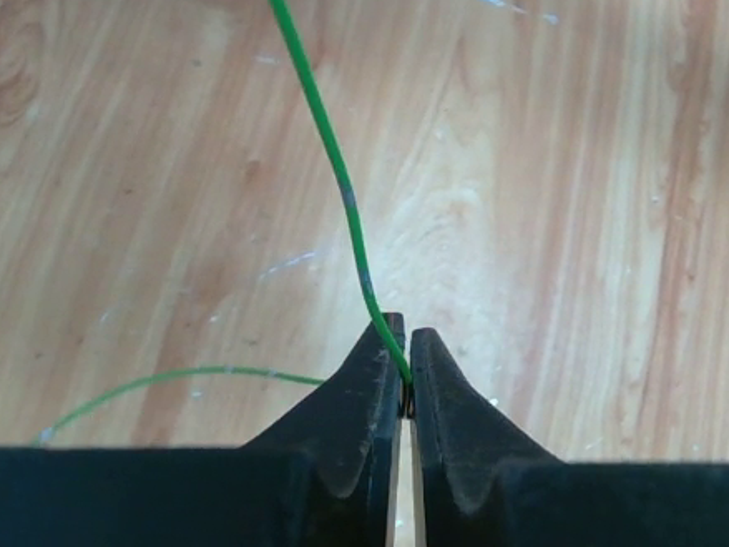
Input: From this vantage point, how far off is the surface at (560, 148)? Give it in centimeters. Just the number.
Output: 33.1
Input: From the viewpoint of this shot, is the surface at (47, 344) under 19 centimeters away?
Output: no
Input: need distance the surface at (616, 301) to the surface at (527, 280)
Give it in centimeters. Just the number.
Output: 4.4
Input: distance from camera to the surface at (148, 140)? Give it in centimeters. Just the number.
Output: 29.9
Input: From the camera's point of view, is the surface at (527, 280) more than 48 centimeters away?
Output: no
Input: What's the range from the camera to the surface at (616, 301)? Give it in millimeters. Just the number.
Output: 322
